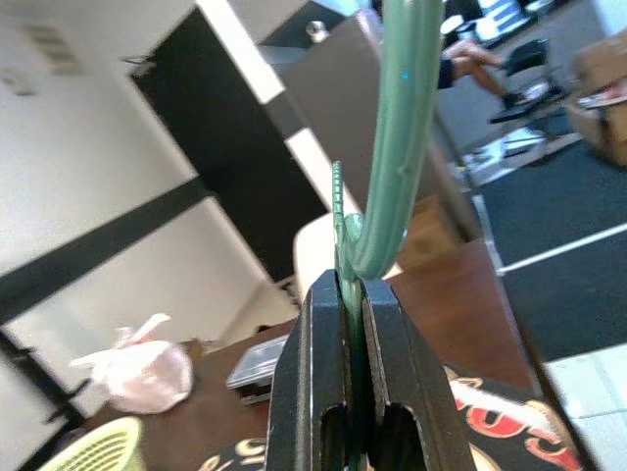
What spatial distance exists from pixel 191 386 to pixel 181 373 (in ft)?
0.18

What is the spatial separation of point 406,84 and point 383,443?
0.06 meters

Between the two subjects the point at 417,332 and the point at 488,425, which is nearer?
the point at 417,332

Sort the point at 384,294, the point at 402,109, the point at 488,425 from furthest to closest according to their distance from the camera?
the point at 488,425 → the point at 384,294 → the point at 402,109

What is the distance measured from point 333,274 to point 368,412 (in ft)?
0.11

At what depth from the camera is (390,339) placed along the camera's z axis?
0.07 m

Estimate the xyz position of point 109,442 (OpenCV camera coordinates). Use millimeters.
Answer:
(-302, 312, 583)

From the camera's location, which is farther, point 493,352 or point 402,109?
point 493,352

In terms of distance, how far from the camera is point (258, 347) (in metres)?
0.65

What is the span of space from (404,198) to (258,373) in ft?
1.89

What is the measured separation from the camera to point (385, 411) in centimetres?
6.4

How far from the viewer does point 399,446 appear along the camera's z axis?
6.6 cm

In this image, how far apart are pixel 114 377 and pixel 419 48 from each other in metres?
0.86

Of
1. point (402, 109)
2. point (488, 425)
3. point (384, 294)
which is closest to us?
point (402, 109)

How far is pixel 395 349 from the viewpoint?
71mm

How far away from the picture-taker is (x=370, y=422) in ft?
0.24

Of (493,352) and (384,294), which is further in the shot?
(493,352)

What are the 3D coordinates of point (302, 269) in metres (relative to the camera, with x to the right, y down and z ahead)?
(-0.035, 0.120, 1.228)

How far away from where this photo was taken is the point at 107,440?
58.5cm

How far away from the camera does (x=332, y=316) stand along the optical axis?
8.0 centimetres

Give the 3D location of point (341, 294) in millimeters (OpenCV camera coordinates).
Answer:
(6, 14, 88)

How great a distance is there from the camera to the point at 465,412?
336mm

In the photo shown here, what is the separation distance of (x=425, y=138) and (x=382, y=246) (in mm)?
18
